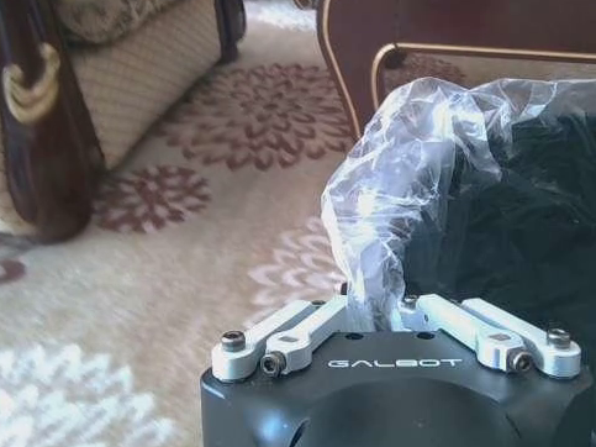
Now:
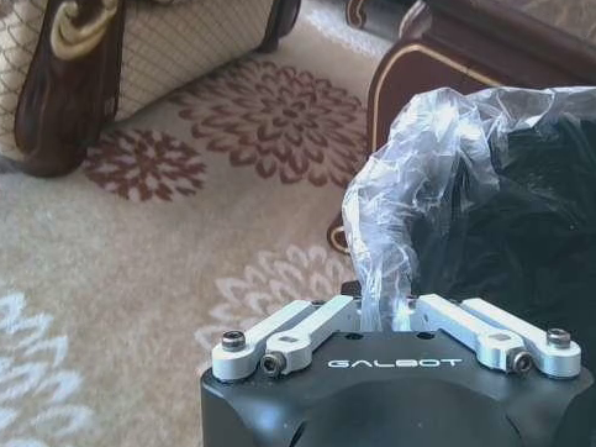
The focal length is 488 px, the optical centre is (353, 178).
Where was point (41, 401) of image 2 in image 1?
[124, 427]
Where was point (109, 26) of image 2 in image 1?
[59, 79]
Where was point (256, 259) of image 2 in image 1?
[280, 242]
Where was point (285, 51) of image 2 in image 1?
[248, 54]
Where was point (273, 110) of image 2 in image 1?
[253, 109]
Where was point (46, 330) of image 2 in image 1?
[108, 367]
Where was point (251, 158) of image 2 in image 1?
[247, 158]
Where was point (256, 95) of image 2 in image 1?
[233, 102]
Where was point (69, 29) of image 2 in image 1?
[22, 92]
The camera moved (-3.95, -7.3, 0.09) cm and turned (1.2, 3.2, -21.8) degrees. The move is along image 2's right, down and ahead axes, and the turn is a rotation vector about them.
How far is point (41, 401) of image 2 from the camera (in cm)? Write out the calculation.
Same point in image 1: (124, 427)
Lens distortion: small
With the camera's turn undone = (124, 427) rotated by (-1.2, -3.2, 21.8) degrees = (6, 335)
Disparity in y = 335 − 401 = -66 px
Pixels from centre = 335 − 178 = 157 px
Depth = (focal length × move down − pixels from centre × move ahead) ÷ disparity = (488 × (-7.3) − 157 × 0.09) ÷ (-66) = (-3562.4 − 14.13) ÷ (-66) = -3576.53 ÷ (-66) = 54.2 cm
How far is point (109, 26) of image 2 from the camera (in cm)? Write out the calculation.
Same point in image 1: (59, 79)
Lens distortion: small
With the camera's turn undone = (59, 79) rotated by (-1.2, -3.2, 21.8) degrees = (82, -24)
Disparity in y = -24 − 26 = -50 px
Pixels from centre = -24 − 178 = -202 px
Depth = (focal length × move down − pixels from centre × move ahead) ÷ disparity = (488 × (-7.3) − (-202) × 0.09) ÷ (-50) = (-3562.4 − (-18.18)) ÷ (-50) = -3544.22 ÷ (-50) = 70.9 cm
